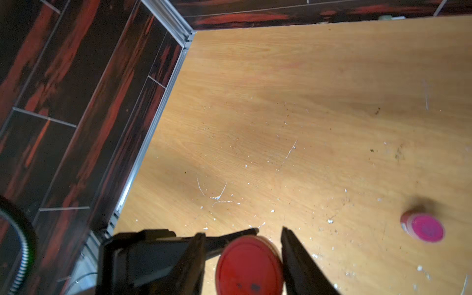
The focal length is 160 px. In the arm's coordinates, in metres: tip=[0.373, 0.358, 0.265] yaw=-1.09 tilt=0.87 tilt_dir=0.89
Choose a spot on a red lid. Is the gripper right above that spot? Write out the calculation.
Red lid: at (249, 266)
Where the gripper would land: (240, 240)
Offset right in the image ≈ 0.012 m
Offset up in the image ≈ -0.007 m
Image right, in the arm's axes = (cos(yaw), sin(yaw)) = (cos(-1.09), sin(-1.09)) = (0.462, -0.887)
Image up, in the arm's axes = (-sin(yaw), cos(yaw)) = (0.887, 0.462)
Move = offset right × image right + offset up × image up = 0.012 × (0.462, -0.887) + (-0.007) × (0.887, 0.462) = (-0.001, -0.014) m
Target = tip + move = (0.373, 0.358) + (-0.001, -0.014) = (0.372, 0.344) m
Distance to move = √((-0.001)² + (-0.014)²) = 0.014 m
Lined up (within 0.02 m)? 0.014 < 0.02, so yes
